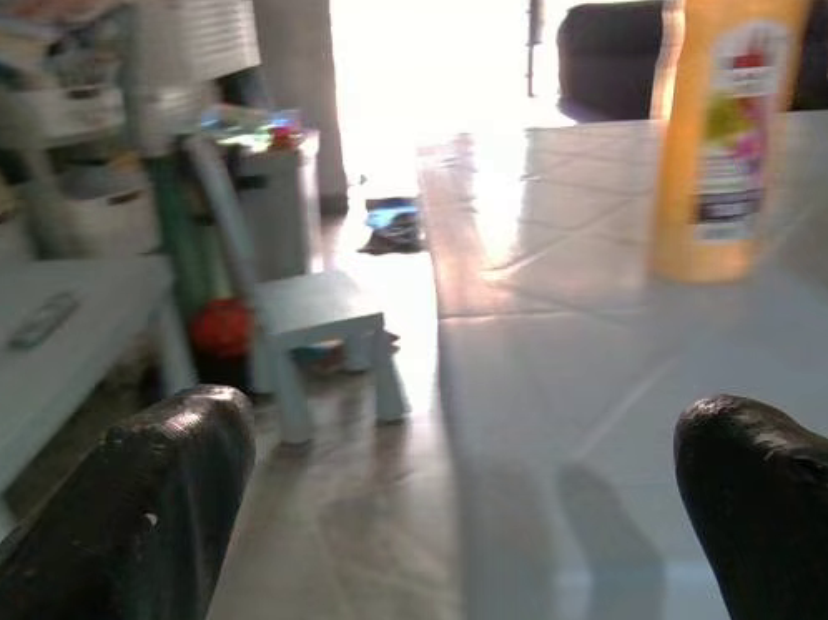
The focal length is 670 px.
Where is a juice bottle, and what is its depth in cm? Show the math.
Location: (734, 73)
Edges: (667, 119), (768, 139)
Size in the image = sqrt((768 - 667)**2 + (139 - 119)**2) = 103 px
True size ~ 4.8 cm
Distance = focal length * true size / size in the image = 670 * 4.8 / 103 = 31.2 cm
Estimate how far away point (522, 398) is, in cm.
25.0
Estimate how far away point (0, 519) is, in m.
0.737
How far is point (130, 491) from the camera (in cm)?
6.7
